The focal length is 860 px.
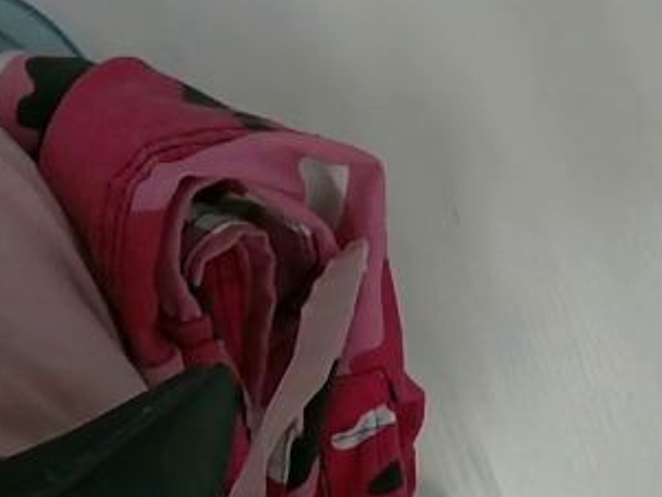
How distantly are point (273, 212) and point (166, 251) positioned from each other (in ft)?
0.162

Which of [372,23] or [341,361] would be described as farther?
[372,23]

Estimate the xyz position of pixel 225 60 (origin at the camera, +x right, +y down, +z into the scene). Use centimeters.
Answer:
(-4.8, -8.7, 41.4)

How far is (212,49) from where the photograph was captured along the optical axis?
0.415 m

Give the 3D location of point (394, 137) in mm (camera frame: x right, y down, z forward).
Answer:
(31, -52, 406)

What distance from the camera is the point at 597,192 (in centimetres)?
39.8

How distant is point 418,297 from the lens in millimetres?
400

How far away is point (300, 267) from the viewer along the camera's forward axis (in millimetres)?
269

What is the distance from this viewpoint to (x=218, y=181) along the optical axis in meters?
0.231

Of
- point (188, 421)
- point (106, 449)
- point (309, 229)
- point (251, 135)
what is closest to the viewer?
point (106, 449)

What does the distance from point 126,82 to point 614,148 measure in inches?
9.31

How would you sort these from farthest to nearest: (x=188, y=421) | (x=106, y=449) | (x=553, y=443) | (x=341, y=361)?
(x=553, y=443), (x=341, y=361), (x=188, y=421), (x=106, y=449)

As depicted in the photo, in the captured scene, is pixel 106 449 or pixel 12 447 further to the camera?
pixel 12 447

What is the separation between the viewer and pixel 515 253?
1.308 ft

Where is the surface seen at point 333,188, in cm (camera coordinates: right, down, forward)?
(0.1, -1.9, 26.9)

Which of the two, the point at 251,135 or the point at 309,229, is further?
the point at 309,229

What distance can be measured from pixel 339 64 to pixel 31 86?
156 millimetres

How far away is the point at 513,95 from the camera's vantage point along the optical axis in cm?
40.4

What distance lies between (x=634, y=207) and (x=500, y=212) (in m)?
0.065

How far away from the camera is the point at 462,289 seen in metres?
0.399

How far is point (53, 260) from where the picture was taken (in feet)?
0.707

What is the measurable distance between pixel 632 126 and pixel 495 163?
6.9 cm

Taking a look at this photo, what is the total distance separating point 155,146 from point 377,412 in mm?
121
